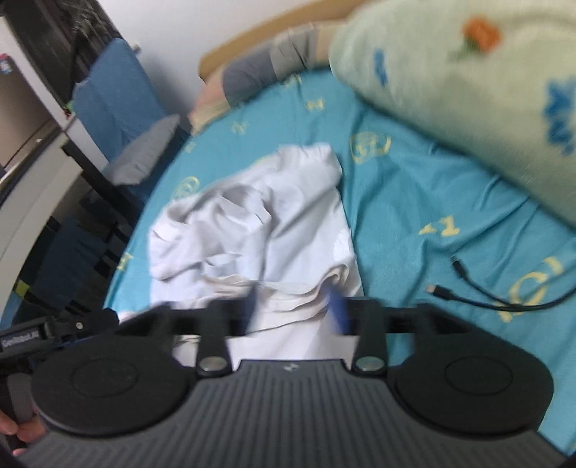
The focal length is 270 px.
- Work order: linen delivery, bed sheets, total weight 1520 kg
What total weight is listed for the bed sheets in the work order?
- The work order lists a total weight of 1520 kg.
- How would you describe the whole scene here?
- White fabric lies on a bed covered with a teal-blue sheet that has a yellowish pattern. A pale bundle of patterned bedding sits at the upper right, and a blue chair stands off to the left. Blurry black gripper parts fill the bottom of the view.
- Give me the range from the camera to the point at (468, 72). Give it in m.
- Roughly 0.181 m.
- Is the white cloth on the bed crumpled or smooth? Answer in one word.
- Crumpled
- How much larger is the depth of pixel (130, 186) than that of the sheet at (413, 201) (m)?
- Roughly 0.575 m.
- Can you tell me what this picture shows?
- A dark gripper reaches over a bed with a blue patterned sheet, where some crumpled white cloth is lying.
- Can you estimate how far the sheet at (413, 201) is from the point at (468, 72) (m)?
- Roughly 0.156 m.
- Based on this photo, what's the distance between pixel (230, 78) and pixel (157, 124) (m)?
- Roughly 0.521 m.
